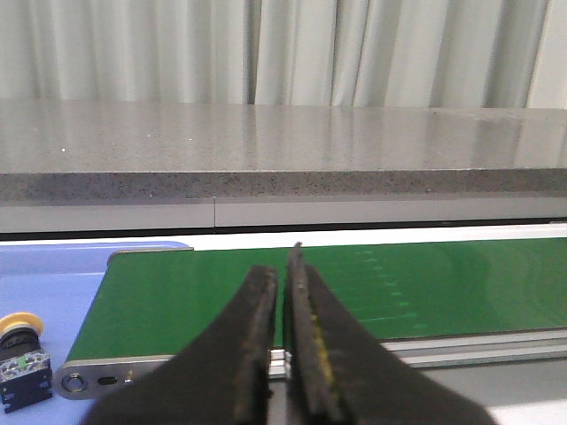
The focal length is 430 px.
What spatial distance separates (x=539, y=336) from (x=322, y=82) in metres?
0.96

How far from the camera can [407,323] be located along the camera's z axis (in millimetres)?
334

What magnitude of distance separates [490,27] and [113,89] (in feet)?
3.41

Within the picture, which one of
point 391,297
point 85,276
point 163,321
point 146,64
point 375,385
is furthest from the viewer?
point 146,64

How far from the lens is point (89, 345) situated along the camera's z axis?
11.72 inches

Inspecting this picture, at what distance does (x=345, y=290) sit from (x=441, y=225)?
0.37 meters

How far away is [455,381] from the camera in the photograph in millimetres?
341

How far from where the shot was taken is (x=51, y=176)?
1.842ft

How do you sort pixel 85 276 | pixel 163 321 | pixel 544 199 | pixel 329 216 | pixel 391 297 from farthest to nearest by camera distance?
pixel 544 199 → pixel 329 216 → pixel 85 276 → pixel 391 297 → pixel 163 321

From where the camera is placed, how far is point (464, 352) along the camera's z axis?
1.074 feet

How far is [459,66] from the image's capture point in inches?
50.52

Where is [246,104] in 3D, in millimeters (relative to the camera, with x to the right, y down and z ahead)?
(-104, -243, 1203)

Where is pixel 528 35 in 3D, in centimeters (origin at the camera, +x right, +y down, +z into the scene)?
(69.5, -44.7, 124.7)

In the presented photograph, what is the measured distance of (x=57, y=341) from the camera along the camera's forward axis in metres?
0.40

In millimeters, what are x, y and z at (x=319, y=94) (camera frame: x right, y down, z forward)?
(98, -274, 1209)

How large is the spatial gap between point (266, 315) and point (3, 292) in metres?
0.48

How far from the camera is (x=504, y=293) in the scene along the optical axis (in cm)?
37.7

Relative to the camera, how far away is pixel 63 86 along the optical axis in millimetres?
1110

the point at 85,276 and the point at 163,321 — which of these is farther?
the point at 85,276

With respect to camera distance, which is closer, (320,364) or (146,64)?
(320,364)

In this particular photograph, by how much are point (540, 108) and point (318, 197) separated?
1018 millimetres

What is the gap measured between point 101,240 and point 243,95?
2.272 ft

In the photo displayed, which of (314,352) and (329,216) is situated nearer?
(314,352)
